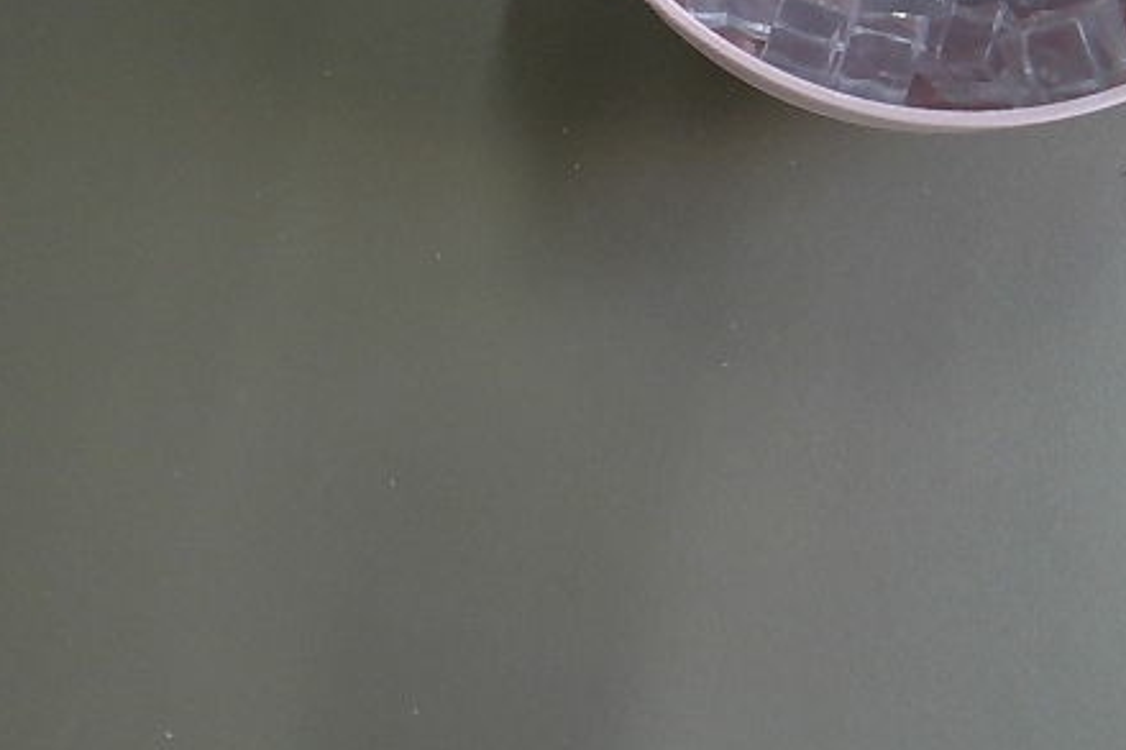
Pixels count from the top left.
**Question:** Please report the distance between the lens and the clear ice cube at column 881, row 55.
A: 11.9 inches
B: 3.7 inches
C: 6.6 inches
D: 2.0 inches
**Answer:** A

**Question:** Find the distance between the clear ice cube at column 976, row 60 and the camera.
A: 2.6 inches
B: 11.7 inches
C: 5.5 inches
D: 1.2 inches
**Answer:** B

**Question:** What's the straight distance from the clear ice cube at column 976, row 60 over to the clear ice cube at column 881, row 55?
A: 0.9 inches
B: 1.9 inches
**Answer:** A

